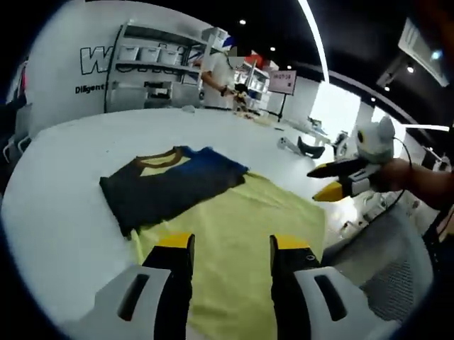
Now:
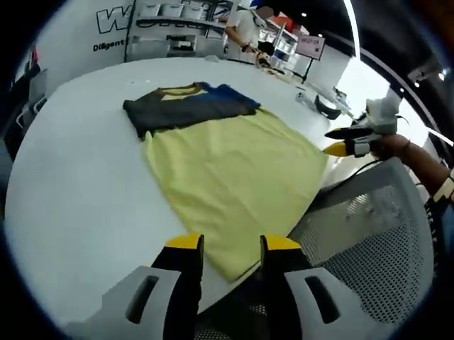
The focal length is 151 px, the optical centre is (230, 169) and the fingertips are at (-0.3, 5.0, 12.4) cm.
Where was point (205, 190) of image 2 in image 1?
[210, 295]
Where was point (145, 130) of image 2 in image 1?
[129, 228]
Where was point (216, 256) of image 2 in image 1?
out of view
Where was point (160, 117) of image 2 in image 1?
[143, 206]
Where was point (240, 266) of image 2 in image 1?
out of view
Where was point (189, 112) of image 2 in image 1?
[174, 194]
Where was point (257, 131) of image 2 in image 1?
[251, 205]
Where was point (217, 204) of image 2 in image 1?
[224, 307]
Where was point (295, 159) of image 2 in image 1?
[295, 230]
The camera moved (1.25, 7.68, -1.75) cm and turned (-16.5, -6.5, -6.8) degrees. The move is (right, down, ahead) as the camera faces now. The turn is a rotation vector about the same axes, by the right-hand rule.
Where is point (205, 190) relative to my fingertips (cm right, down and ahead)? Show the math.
Match in image 1: (210, 295)
Lens distortion: too large to triangulate
Estimated depth ~ 18.5 cm
Right of the camera = (x - centre x) * depth / focal length = (205 - 230) * 18.5 / 151 = -3.1 cm
Down from the camera = (y - centre y) * depth / focal length = (190 - 169) * 18.5 / 151 = 2.6 cm
From the fingertips = (right, down, depth) - fingertips = (-3.1, 2.6, 18.5) - (-0.3, 5.0, 12.4) = (-2.8, -2.4, 6.1) cm
Would the fingertips close on that exact spot? no
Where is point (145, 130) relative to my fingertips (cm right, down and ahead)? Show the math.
Match in image 1: (129, 228)
Lens distortion: too large to triangulate
Estimated depth ~ 21.3 cm
Right of the camera ~ -14.0 cm
Down from the camera ~ -6.4 cm
From the fingertips = (right, down, depth) - fingertips = (-14.0, -6.4, 21.3) - (-0.3, 5.0, 12.4) = (-13.7, -11.4, 8.9) cm
Would the fingertips close on that exact spot? no
